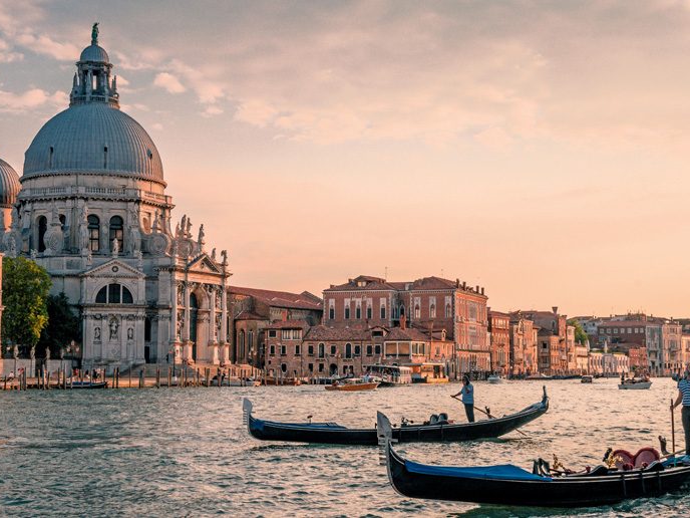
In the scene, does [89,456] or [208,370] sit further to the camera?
[208,370]

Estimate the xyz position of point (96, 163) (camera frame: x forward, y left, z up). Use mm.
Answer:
(77152, 17800, 6868)

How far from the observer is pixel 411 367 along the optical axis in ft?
258

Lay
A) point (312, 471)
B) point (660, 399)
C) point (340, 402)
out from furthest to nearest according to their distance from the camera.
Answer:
point (660, 399)
point (340, 402)
point (312, 471)

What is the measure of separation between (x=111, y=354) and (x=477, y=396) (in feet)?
88.7

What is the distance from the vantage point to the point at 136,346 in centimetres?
7261

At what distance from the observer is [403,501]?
57.1 ft

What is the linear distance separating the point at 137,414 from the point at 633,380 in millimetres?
50778

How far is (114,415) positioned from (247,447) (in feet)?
38.5

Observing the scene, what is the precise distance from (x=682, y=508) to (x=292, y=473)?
7.51m

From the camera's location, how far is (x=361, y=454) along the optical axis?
77.7 feet

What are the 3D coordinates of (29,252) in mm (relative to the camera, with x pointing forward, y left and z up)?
(75939, 22271, 460)

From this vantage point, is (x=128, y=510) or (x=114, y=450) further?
(x=114, y=450)

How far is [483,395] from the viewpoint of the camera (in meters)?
58.8

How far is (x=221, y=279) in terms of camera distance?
7970 centimetres

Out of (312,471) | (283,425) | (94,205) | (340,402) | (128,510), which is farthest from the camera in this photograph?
(94,205)

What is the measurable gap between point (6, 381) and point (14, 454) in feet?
106

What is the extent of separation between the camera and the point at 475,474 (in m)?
15.5

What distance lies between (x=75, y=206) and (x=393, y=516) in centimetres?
6375

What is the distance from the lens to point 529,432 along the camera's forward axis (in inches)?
1168

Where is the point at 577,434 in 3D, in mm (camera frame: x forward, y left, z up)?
(29614, -6374, -4805)

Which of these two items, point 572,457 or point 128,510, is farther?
point 572,457

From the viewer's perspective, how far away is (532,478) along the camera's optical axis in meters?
15.7
